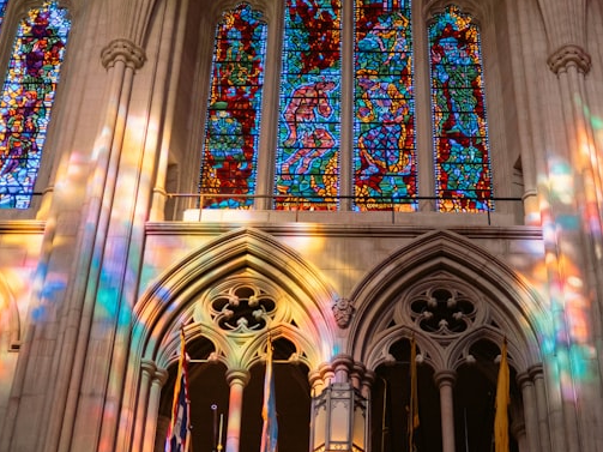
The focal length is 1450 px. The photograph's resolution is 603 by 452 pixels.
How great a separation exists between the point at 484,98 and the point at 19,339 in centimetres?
673

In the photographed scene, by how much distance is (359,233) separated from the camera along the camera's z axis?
15520 mm

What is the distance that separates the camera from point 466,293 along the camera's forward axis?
15.3m

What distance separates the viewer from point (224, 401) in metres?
17.0

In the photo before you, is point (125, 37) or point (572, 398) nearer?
point (572, 398)

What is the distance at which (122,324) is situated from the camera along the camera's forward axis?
14674 millimetres

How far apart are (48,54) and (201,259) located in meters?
4.78

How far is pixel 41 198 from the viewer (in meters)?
16.6

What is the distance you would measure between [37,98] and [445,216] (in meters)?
5.54

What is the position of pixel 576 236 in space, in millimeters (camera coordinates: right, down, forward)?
(2897, 113, 15134)

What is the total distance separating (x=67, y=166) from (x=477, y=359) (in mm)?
4989

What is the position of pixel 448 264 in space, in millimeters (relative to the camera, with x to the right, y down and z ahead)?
(1572, 409, 15376)

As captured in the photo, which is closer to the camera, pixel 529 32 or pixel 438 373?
pixel 438 373

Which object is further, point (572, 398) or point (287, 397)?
point (287, 397)

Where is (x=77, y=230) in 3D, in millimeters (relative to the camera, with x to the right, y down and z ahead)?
(-2338, 51, 15350)

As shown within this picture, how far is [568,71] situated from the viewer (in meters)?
16.5

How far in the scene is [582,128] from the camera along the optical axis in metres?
15.9

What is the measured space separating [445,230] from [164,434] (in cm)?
365

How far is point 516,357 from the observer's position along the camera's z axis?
14.7 metres

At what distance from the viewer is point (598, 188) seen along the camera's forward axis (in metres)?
15.4

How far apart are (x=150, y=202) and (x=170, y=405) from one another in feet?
7.40
